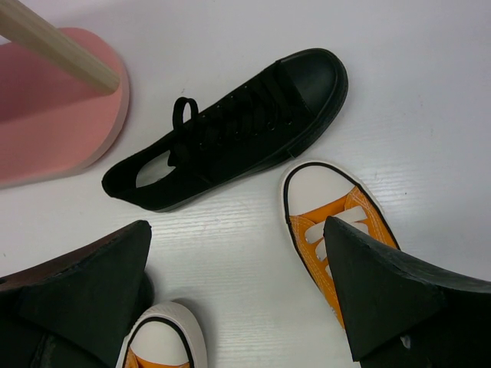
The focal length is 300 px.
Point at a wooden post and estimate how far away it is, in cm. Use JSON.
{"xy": [21, 26], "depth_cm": 22.8}
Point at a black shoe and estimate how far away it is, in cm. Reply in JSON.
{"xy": [265, 123], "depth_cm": 27.8}
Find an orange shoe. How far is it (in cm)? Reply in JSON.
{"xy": [319, 191], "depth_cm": 26.4}
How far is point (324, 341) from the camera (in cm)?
28.9
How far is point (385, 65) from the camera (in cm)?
30.9
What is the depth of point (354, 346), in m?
0.110
